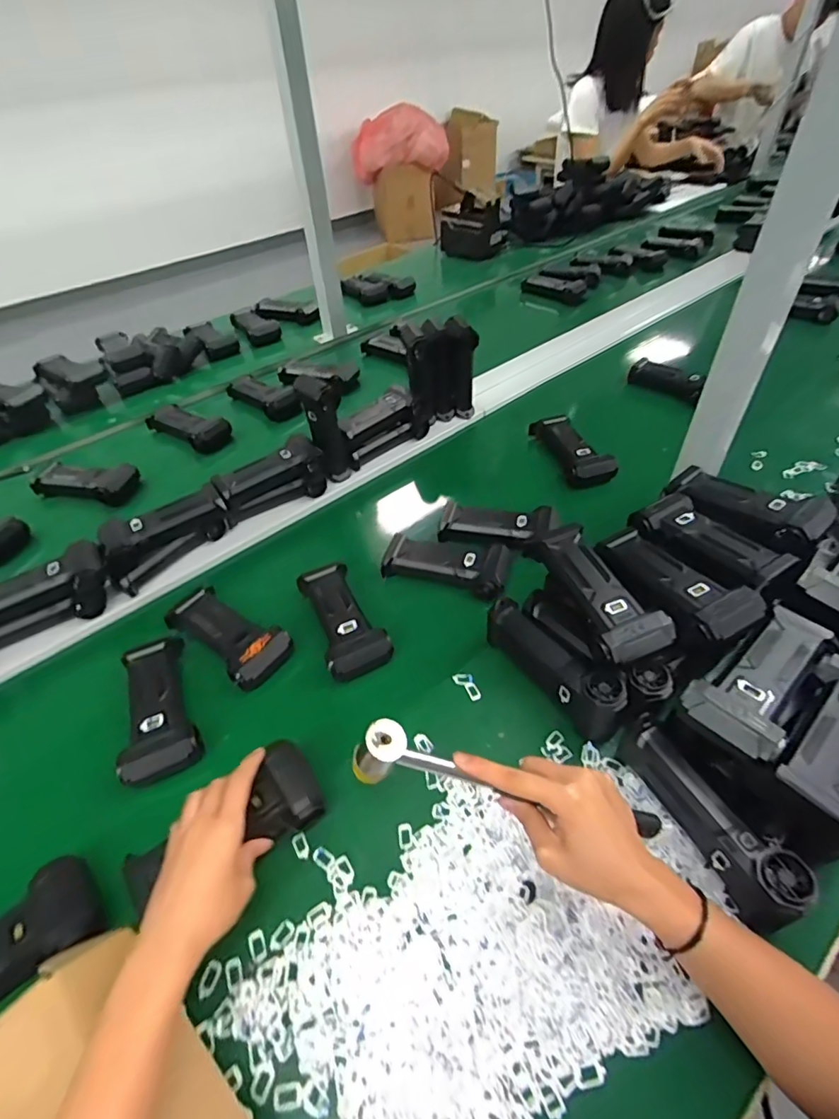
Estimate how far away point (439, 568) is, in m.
0.635
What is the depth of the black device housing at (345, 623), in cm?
60.3
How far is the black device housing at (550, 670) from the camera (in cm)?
50.8
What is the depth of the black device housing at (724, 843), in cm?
40.3
